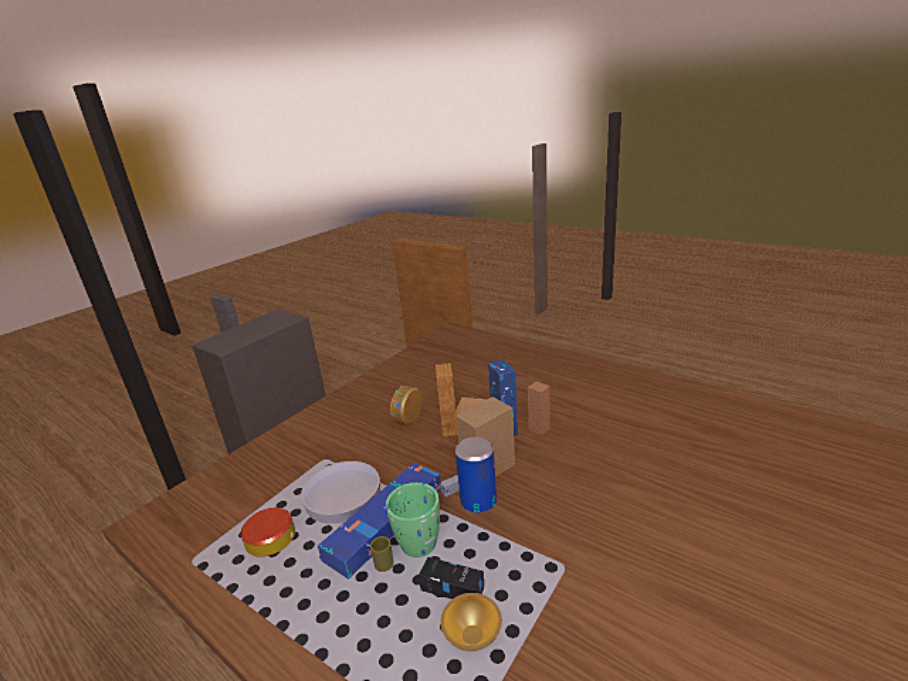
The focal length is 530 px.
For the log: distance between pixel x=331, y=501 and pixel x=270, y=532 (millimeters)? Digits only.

128

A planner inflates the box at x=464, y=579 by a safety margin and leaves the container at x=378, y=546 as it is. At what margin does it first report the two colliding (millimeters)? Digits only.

62

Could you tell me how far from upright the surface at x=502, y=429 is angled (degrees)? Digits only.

0

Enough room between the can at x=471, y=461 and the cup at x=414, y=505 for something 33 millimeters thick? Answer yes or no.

yes

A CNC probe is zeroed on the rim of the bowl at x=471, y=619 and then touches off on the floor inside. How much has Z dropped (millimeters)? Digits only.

31

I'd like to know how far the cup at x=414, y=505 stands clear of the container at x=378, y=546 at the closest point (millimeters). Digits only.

11

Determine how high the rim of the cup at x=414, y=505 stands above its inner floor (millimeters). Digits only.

87

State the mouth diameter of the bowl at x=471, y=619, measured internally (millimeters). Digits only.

74

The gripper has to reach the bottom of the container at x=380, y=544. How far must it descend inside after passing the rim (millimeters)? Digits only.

35

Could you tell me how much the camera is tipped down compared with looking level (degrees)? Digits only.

26

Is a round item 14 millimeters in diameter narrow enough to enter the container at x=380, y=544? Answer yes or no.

yes

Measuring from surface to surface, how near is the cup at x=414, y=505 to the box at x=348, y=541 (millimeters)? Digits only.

9

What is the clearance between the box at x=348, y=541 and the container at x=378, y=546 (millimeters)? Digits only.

11

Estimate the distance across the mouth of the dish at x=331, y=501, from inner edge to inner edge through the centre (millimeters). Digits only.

138

